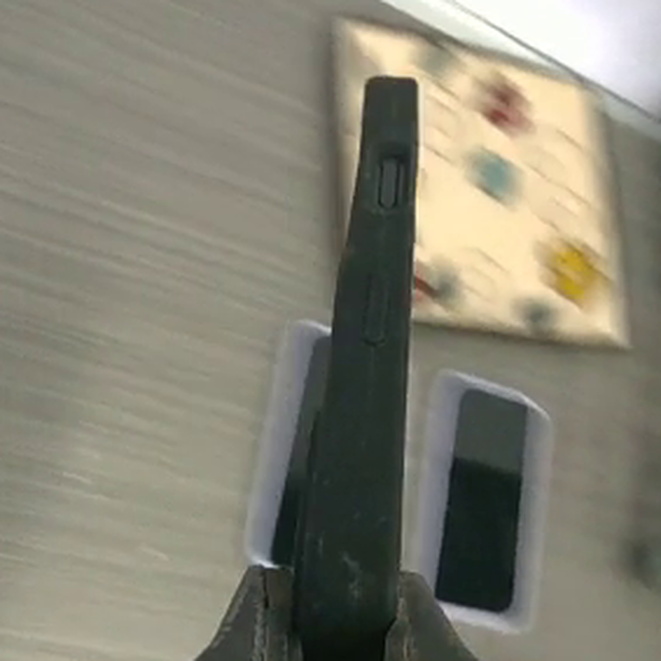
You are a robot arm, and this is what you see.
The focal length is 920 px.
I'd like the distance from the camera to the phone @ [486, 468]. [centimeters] 57.8 cm.
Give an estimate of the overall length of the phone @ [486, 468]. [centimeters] 15.1 cm.
